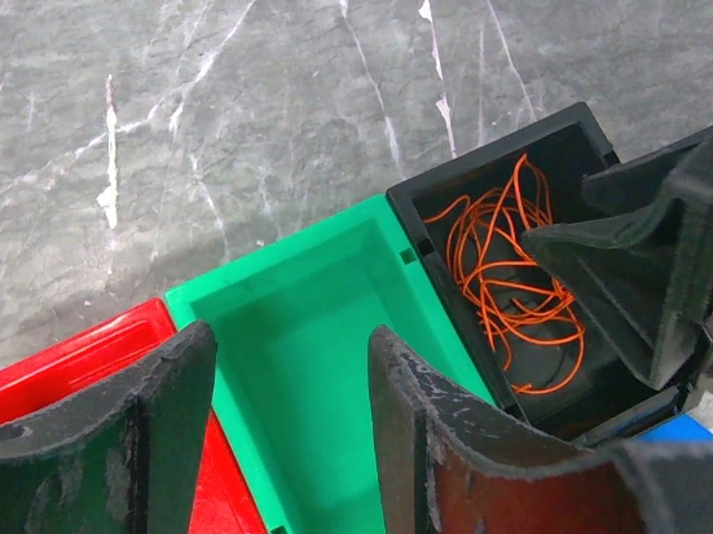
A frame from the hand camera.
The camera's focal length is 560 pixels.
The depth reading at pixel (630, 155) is 390 millimetres.
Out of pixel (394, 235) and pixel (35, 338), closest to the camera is pixel (394, 235).
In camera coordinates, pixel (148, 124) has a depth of 357 millimetres.
